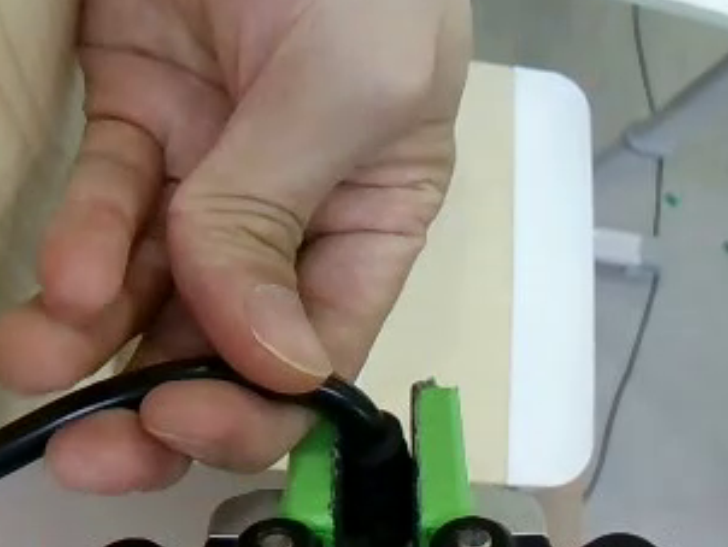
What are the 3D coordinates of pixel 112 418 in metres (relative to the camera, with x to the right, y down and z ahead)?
(-0.042, 0.025, 0.142)

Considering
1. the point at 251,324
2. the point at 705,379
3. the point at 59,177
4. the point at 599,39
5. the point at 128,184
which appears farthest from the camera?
the point at 599,39

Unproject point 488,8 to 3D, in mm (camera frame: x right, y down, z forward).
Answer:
(232, -489, 1563)

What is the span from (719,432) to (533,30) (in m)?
0.808

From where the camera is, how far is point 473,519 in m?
0.109

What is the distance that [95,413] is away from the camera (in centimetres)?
14.1

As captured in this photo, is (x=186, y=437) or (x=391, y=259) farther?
(x=391, y=259)

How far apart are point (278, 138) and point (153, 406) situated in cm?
4.8

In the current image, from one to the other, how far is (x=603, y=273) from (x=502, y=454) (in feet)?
3.807

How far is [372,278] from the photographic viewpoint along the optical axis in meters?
0.161

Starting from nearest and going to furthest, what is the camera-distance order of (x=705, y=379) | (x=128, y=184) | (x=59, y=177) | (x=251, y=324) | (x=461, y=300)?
(x=251, y=324) < (x=128, y=184) < (x=59, y=177) < (x=461, y=300) < (x=705, y=379)

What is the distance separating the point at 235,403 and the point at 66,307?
0.109ft

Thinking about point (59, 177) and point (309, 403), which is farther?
point (59, 177)

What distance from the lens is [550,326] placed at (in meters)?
0.394

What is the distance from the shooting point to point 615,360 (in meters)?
1.447

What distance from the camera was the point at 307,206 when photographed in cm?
14.6

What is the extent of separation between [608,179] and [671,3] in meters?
1.002

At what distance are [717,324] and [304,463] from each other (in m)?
1.513

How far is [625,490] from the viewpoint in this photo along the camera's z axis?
1393 mm

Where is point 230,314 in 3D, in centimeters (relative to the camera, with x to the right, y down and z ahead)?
(-2.1, 0.6, 13.5)

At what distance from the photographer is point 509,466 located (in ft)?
1.232

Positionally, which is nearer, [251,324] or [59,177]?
[251,324]

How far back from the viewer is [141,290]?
165 millimetres
